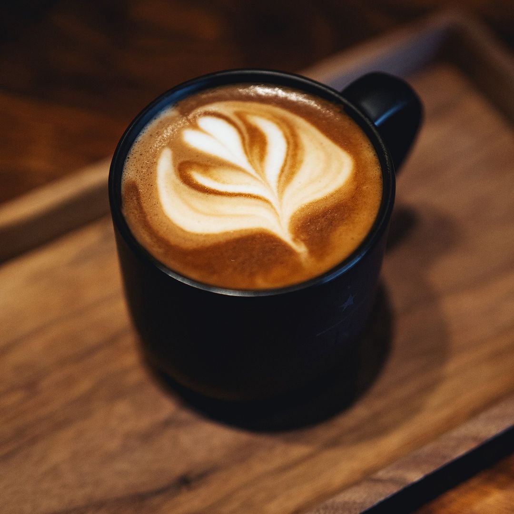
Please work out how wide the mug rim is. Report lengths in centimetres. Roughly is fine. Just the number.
9
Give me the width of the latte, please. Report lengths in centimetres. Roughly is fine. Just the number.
8
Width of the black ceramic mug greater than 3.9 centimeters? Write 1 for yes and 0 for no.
1
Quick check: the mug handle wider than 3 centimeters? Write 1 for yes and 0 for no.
0
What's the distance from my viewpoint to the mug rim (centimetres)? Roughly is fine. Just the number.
33
